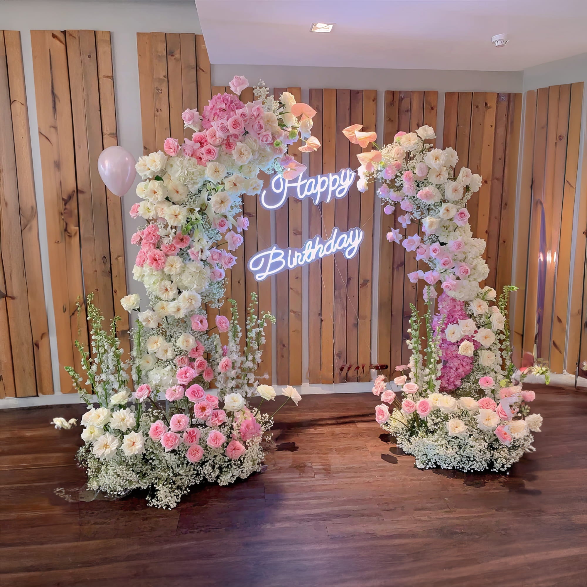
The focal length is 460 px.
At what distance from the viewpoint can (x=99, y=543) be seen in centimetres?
253

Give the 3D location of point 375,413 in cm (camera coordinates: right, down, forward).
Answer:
(71, 105, 400)

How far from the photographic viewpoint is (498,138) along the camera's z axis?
14.3 ft

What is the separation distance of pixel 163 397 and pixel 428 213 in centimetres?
283

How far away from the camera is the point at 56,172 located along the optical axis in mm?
3961

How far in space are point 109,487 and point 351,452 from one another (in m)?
1.69

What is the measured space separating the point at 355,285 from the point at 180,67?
2471 mm

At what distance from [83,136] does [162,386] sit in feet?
7.70

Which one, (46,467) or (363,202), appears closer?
(46,467)

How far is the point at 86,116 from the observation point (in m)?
3.91

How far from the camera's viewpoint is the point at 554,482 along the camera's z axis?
3070mm

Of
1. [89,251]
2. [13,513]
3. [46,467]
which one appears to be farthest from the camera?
[89,251]

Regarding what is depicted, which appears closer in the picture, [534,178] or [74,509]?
[74,509]

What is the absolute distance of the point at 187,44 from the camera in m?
3.89

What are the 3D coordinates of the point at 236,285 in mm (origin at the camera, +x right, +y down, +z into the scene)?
(-532, -78, 4266)

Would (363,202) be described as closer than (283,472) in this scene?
No

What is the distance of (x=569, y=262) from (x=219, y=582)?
13.7 feet

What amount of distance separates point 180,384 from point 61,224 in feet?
6.67

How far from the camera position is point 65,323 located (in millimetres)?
4172

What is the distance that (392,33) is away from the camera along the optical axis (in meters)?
3.25

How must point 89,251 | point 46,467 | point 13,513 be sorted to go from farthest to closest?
point 89,251, point 46,467, point 13,513

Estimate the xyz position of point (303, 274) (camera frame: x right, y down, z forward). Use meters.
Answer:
(0.10, -0.18, 4.37)

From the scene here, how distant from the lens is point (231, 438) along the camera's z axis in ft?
10.6
